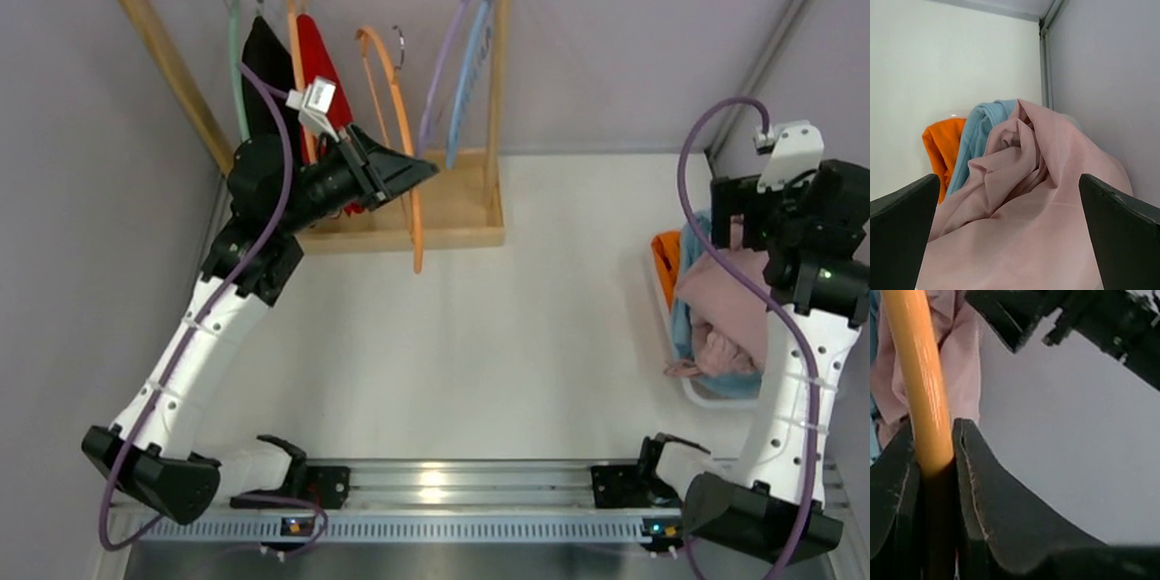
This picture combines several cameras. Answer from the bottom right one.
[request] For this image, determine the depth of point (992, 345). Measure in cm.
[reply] approx. 84 cm
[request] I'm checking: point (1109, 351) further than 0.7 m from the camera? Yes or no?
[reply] no
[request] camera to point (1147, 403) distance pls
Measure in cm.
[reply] approx. 83 cm
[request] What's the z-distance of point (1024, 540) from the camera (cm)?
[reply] approx. 8 cm
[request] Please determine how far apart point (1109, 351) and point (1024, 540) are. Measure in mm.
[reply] approx. 464 mm
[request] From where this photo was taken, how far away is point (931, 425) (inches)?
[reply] approx. 4 in
